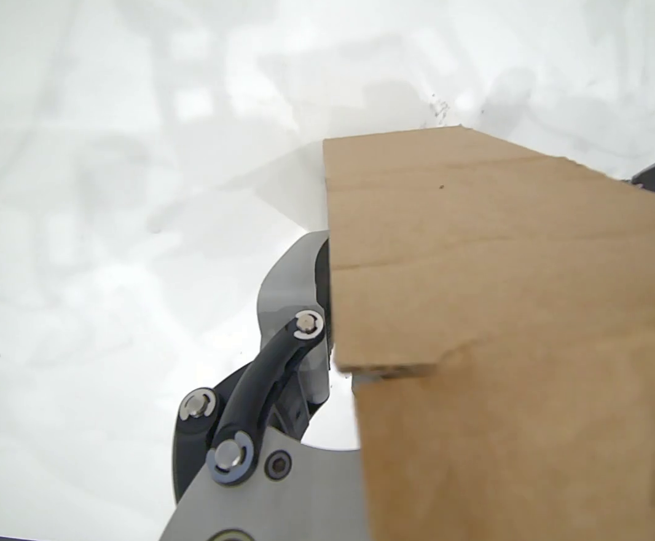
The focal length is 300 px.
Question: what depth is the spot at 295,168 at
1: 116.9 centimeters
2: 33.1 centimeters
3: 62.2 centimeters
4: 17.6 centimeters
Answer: 4

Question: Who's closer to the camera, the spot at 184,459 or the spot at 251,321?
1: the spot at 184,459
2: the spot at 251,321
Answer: 1

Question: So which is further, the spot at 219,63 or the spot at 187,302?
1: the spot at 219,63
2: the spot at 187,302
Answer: 2

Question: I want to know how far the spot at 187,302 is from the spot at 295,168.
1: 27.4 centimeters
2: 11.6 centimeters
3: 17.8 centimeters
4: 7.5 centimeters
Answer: 2

